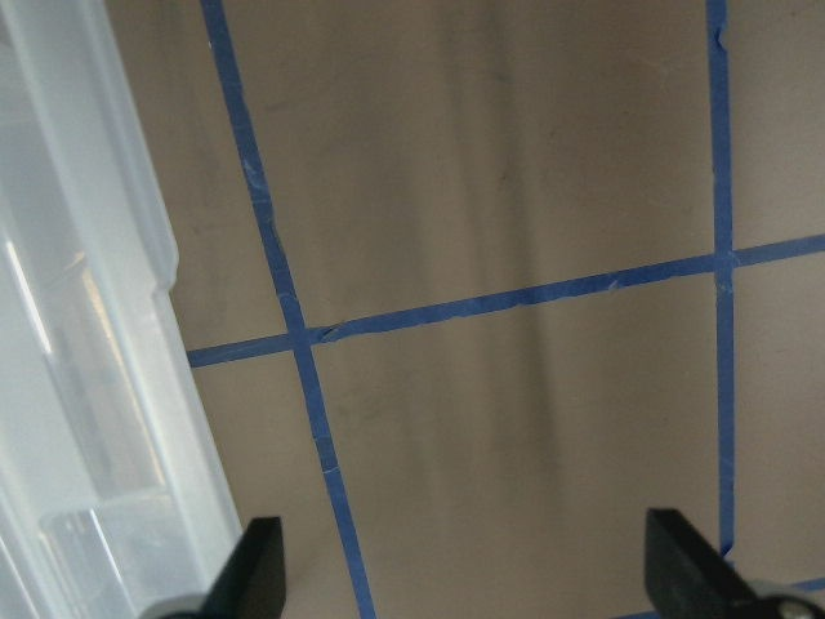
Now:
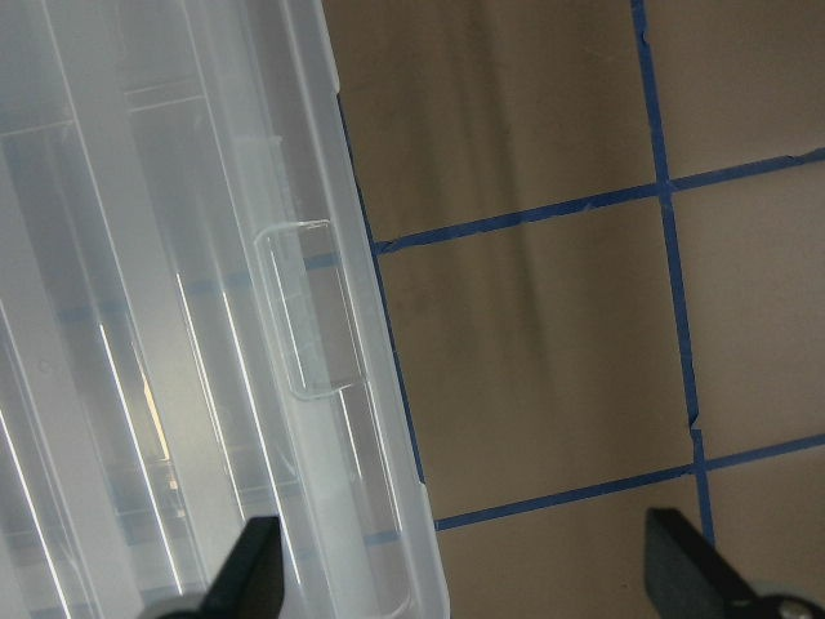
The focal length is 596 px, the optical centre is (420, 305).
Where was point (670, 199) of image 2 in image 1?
[731, 276]
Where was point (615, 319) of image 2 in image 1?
[638, 431]
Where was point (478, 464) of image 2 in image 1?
[445, 601]
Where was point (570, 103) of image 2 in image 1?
[600, 137]
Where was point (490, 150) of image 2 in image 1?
[477, 203]
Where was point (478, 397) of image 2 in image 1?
[448, 525]
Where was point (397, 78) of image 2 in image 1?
[340, 91]
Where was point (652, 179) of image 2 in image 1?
[709, 249]
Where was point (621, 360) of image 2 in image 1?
[641, 481]
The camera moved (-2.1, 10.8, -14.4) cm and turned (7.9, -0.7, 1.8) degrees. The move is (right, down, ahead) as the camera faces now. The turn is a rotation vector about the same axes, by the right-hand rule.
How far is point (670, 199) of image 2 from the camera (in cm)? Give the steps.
In image 1: (731, 276)
Lens distortion: small
Without the rotation = (731, 276) rotated by (-7.9, 0.7, -1.8) degrees = (741, 348)
Disparity in y = 348 - 199 = 149 px
Pixels from centre = 348 - 305 = 43 px
Depth = (focal length * move down - pixels from centre * move ahead) / disparity = (596 * 10.8 - 43 * (-14.4)) / 149 = (6436.8 - (-619.2)) / 149 = 7056 / 149 = 47.4 cm
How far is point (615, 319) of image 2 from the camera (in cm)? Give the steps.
In image 1: (638, 431)
Lens distortion: small
Without the rotation = (638, 431) rotated by (-7.9, 0.7, -1.8) degrees = (660, 513)
Disparity in y = 513 - 319 = 194 px
Pixels from centre = 513 - 305 = 208 px
Depth = (focal length * move down - pixels from centre * move ahead) / disparity = (596 * 10.8 - 208 * (-14.4)) / 194 = (6436.8 - (-2995.2)) / 194 = 9432 / 194 = 48.6 cm
